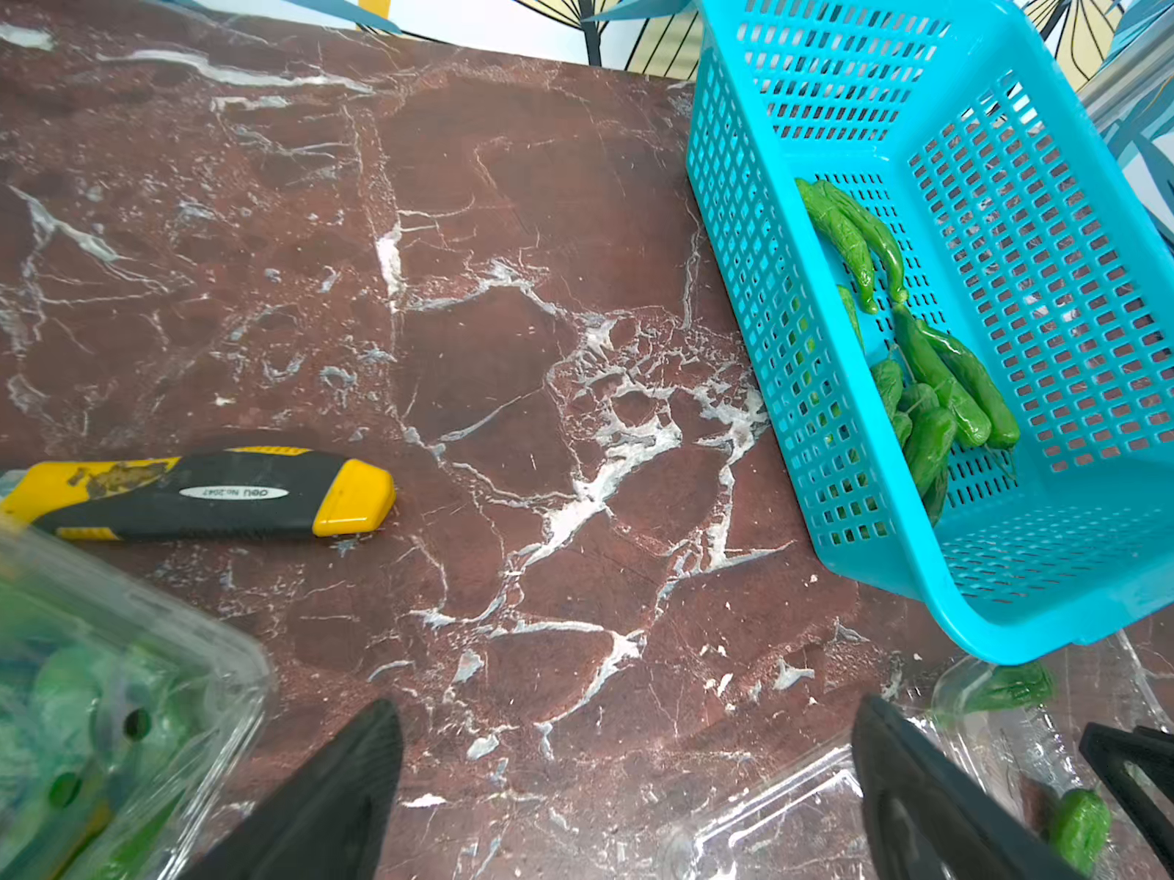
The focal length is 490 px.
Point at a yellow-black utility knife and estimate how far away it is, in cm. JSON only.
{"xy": [252, 490], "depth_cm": 20.2}
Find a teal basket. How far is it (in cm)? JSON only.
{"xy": [916, 102], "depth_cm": 37.3}
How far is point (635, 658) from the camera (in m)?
0.243
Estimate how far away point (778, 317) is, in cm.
26.1
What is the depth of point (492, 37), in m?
0.350
